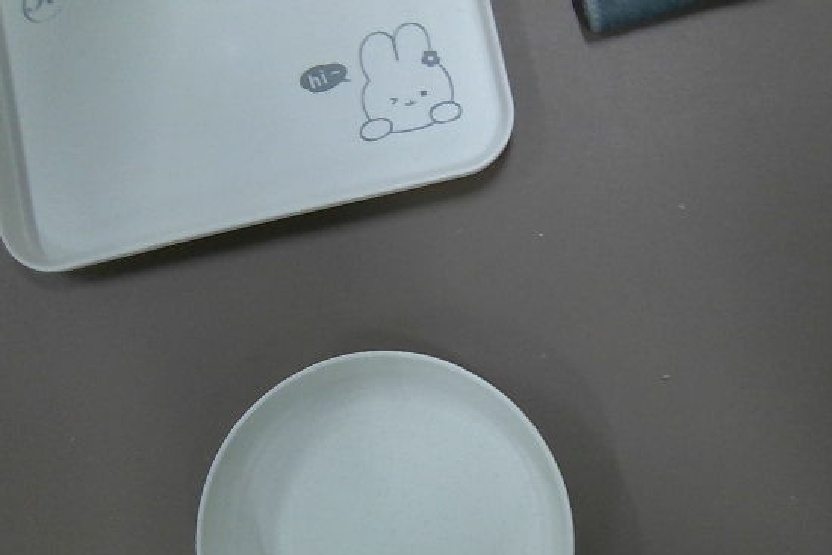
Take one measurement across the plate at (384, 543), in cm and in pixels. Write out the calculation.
Physical size ≈ 19.7 cm
Opposite edges: (197, 538), (572, 538)
Size in pixels = 572 - 197 = 375 px
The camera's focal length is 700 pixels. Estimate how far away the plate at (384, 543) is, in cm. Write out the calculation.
Depth = focal length × physical size / size in pixels = 700 × 19.7 / 375 = 36.8 cm
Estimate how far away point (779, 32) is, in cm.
38.7
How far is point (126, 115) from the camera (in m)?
0.410
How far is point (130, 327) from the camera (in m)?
0.403
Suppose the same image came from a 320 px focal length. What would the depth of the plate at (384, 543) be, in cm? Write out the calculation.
Depth = focal length × physical size / size in pixels = 320 × 19.7 / 375 = 16.8 cm
